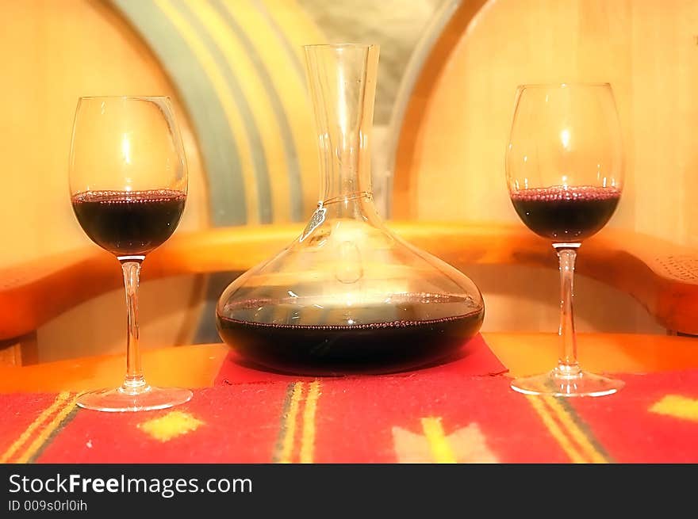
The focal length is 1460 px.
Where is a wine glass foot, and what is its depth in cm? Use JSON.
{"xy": [133, 398], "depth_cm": 100.0}
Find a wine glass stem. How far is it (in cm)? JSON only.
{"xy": [132, 324], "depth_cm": 102.1}
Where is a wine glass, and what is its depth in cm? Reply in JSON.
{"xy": [129, 213], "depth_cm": 99.3}
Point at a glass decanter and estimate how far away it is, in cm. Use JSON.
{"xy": [347, 261], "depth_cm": 108.8}
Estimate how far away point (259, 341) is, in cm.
104.9
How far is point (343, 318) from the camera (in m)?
1.033
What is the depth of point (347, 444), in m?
0.879
